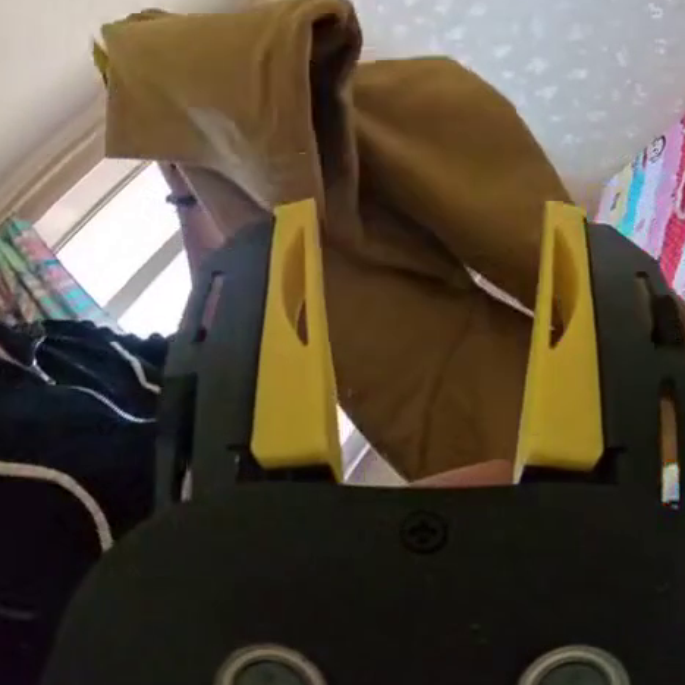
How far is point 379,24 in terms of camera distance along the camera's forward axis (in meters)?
1.524

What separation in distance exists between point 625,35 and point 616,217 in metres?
0.684

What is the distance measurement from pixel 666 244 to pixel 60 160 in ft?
8.659

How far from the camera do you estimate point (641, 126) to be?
1.127 m

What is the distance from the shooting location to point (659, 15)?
2.377 feet

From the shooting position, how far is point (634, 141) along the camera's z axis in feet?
3.959

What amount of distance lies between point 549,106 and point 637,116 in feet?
1.271

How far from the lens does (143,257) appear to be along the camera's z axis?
6.638ft

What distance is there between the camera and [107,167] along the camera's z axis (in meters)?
1.889

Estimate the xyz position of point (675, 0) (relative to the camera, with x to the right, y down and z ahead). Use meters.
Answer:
(1.004, -0.976, 0.646)

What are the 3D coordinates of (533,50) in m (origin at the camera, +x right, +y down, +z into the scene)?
(0.718, -1.095, 1.167)

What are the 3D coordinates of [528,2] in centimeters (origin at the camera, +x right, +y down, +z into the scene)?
(64.2, -118.8, 99.7)

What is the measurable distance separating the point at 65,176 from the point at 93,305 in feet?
2.401

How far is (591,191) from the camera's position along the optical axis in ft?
5.196

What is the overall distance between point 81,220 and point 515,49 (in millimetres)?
2346

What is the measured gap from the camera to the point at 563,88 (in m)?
1.228

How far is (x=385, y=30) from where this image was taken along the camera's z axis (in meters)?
1.534
